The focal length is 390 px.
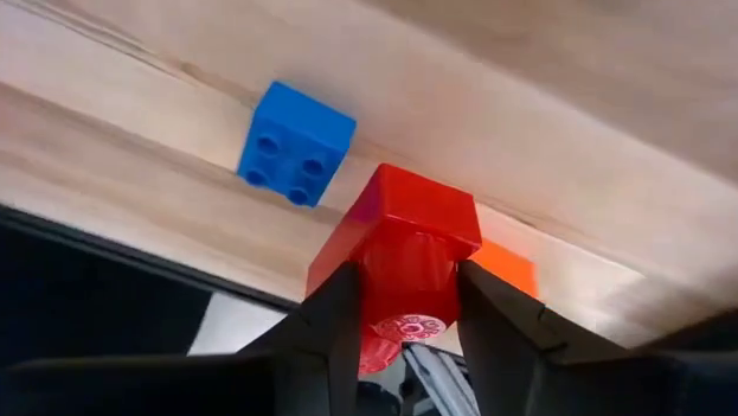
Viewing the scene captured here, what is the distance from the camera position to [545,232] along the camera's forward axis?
0.17 m

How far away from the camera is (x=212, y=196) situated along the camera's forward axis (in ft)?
0.61

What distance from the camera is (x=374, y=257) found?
0.10 metres

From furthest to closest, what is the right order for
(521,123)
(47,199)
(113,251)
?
(113,251)
(47,199)
(521,123)

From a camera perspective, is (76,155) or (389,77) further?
(76,155)

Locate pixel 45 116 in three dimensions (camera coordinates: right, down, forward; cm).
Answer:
(-13.7, -3.9, 16.5)

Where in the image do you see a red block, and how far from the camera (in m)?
(411, 238), 0.097 m

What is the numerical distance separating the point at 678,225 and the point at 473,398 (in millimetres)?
165

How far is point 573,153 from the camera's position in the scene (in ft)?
0.46

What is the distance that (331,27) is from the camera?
12.0cm

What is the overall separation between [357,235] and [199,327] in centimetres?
21.2

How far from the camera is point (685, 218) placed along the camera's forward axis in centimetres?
15.4

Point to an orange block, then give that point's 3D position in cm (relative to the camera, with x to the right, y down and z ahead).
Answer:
(508, 268), at (6.2, 2.7, 17.1)

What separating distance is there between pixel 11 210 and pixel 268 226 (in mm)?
155

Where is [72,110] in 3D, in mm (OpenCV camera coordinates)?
(-122, -40, 160)

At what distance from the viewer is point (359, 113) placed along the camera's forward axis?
14.1 centimetres

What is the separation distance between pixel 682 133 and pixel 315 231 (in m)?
0.15

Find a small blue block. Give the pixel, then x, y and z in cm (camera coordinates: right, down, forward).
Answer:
(295, 146), at (-2.4, -2.0, 12.9)

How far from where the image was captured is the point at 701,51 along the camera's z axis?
0.11 metres

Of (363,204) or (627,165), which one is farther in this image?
(627,165)
